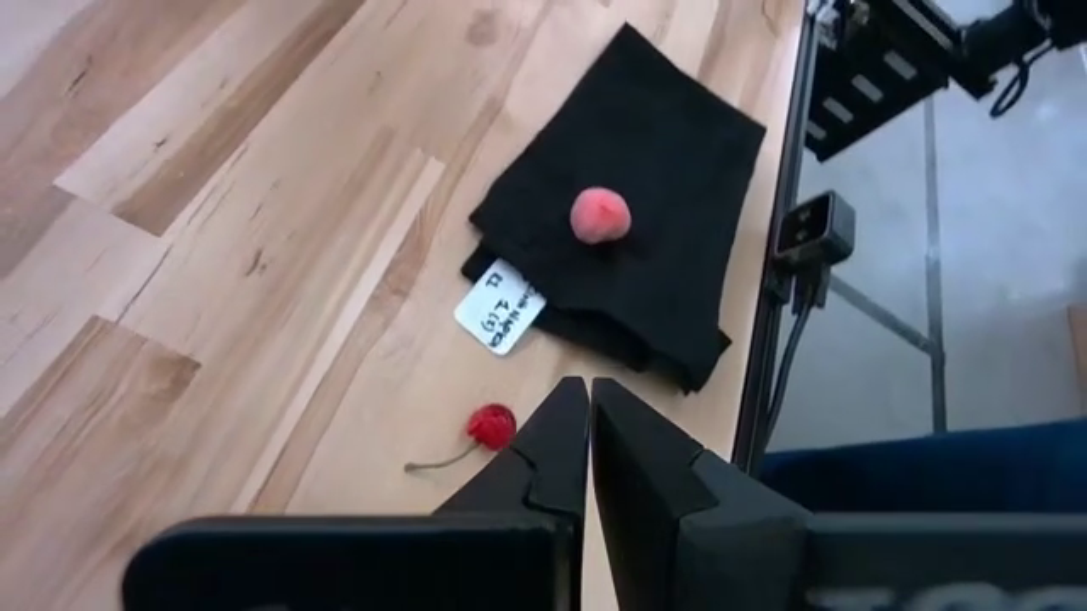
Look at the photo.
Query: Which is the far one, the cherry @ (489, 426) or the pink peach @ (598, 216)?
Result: the pink peach
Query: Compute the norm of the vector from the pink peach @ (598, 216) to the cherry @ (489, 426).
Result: 13.3 centimeters
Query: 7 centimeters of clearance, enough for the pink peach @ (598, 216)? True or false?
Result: true
